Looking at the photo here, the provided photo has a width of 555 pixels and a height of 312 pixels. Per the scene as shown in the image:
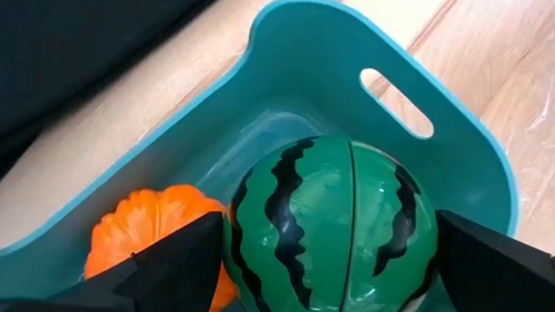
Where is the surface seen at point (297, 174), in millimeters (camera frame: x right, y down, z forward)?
(5, 5, 89)

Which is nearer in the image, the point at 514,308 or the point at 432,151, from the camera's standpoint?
the point at 514,308

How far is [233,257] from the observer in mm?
92

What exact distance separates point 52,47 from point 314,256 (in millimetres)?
142

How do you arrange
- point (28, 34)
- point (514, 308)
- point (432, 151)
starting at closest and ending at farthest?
point (514, 308), point (432, 151), point (28, 34)

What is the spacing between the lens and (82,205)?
114 mm

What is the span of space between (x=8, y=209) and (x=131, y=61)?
0.078 meters

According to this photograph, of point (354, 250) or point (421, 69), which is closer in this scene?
point (354, 250)

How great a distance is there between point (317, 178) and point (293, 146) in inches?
0.61

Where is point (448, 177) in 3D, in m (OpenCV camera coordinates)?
(0.062, 0.008, 0.127)

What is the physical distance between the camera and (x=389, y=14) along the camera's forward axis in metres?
0.188

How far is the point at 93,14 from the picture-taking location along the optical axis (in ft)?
0.524

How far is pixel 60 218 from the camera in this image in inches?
4.37

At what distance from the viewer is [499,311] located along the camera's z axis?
7.2 centimetres

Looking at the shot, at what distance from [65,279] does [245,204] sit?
83 millimetres

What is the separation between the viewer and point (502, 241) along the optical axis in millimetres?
78

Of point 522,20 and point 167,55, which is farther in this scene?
point 522,20

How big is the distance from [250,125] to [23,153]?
95mm

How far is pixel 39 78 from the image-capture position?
0.147 meters

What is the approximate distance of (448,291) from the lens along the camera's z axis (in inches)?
3.62

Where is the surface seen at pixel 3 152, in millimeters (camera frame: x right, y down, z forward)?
(-108, -1, 145)

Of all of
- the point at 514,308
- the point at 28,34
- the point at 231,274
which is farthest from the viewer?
the point at 28,34

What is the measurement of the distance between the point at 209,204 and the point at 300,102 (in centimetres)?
6.5
